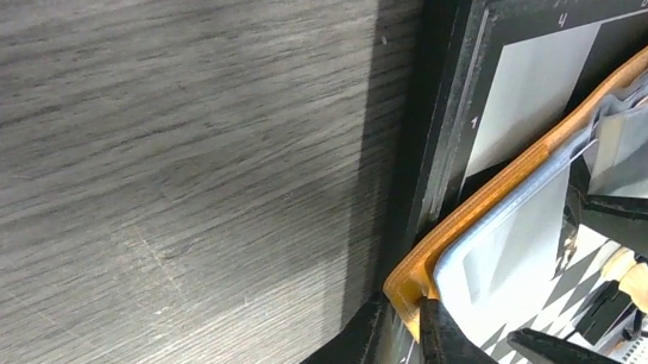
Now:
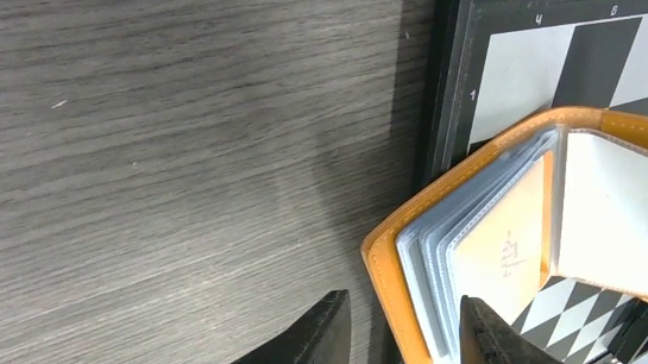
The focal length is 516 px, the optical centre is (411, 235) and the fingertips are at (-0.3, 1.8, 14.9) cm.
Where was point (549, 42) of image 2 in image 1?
[572, 43]
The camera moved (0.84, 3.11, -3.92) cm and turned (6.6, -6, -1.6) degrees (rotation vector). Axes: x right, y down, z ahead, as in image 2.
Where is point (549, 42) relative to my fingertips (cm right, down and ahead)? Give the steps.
Same point in image 1: (572, 43)
Lens distortion: small
Without the rotation = (572, 43) rotated by (-6.6, 6, 1.6) degrees = (631, 107)
Shift in x = 631 - 549 = 82 px
Pixels from centre = 631 - 411 = 220 px
Depth = (focal length × move right - pixels from centre × move ahead) / shift = (516 × 0.84 - 220 × (-3.92)) / 82 = (433.44 - (-862.4)) / 82 = 1295.84 / 82 = 15.8 cm
Right of the camera = (x - centre x) × depth / focal length = (549 - 411) × 15.8 / 516 = 4.2 cm
Down from the camera = (y - centre y) × depth / focal length = (42 - 235) × 15.8 / 516 = -5.9 cm
Offset = (right, down, depth) - fingertips = (4.2, -5.9, 15.8) - (-0.3, 1.8, 14.9) = (4.5, -7.7, 0.9) cm
If I closed now, would that point be between the fingertips? no
